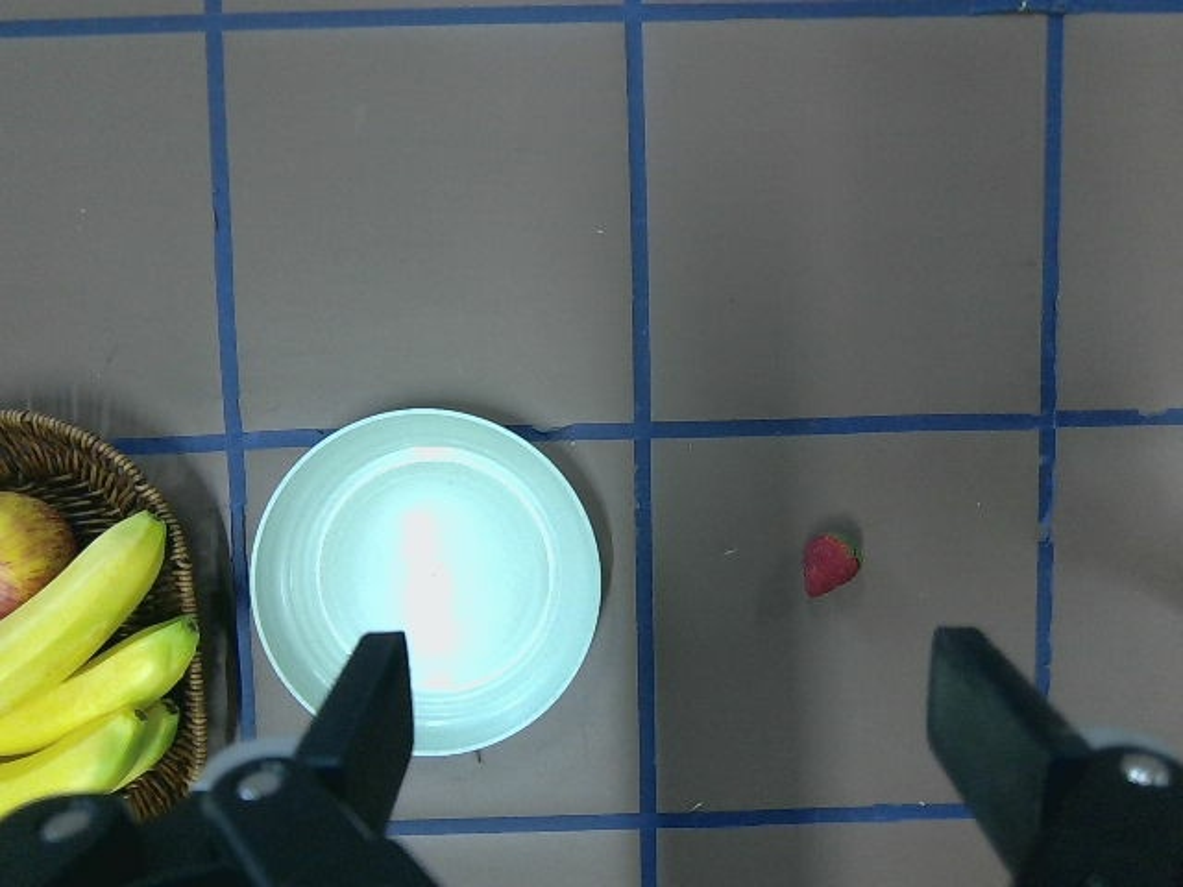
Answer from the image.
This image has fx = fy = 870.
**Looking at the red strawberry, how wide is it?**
32 millimetres

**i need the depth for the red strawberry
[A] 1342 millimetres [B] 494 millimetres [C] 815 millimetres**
B

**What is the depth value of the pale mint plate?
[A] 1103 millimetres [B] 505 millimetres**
B

